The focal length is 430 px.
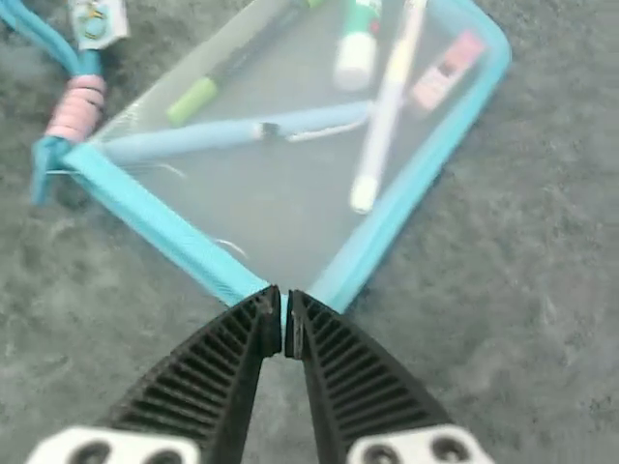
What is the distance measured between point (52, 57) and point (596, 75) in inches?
12.40

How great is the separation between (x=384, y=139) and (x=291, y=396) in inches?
5.36

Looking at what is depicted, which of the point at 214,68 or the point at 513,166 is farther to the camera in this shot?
the point at 513,166

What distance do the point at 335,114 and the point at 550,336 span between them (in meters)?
0.160

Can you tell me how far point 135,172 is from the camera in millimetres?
195

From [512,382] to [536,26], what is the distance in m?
0.224

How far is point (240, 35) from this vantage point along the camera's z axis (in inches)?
9.01

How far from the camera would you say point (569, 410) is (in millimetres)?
215

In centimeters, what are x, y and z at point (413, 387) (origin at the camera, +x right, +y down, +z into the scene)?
(2.0, 3.2, 9.1)

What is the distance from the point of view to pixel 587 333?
0.229 meters

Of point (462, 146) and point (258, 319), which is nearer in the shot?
point (258, 319)

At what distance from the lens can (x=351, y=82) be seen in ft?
0.778

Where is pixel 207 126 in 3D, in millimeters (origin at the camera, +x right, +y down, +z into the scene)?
(-53, -51, 210)

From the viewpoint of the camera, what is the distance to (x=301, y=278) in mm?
200

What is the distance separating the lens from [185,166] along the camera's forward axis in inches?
7.96

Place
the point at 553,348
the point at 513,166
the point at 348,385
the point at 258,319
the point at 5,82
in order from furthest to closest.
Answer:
the point at 513,166 > the point at 553,348 > the point at 5,82 > the point at 258,319 > the point at 348,385

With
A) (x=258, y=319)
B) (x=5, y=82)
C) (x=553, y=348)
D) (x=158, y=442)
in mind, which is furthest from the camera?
(x=553, y=348)

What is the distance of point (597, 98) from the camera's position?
279 mm

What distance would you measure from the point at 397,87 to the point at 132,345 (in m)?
0.186

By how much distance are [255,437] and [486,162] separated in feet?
0.601

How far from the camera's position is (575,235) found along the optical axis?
0.803 ft

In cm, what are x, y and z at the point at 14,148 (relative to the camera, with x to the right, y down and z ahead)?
(-12.9, -3.6, 18.5)

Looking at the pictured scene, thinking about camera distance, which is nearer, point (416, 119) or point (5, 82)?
point (5, 82)
